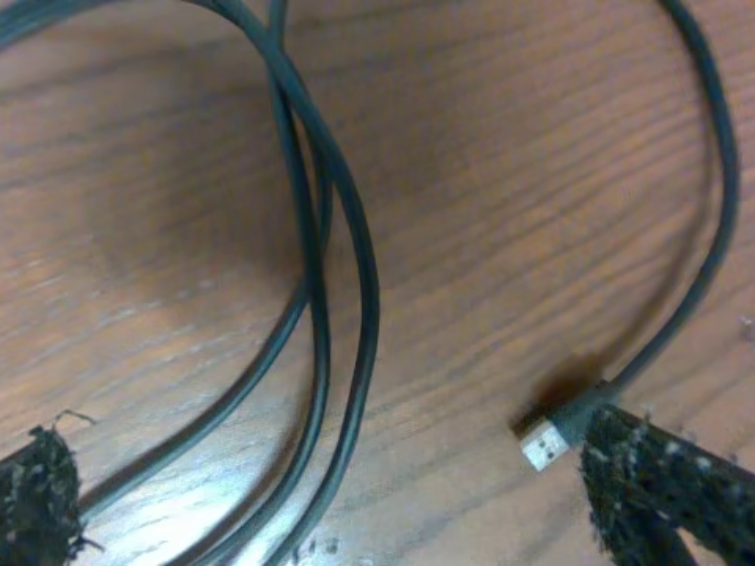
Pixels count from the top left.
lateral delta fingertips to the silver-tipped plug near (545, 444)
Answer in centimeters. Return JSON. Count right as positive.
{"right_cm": 7}
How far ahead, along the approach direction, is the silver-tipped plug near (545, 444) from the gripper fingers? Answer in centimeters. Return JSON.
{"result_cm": 5}
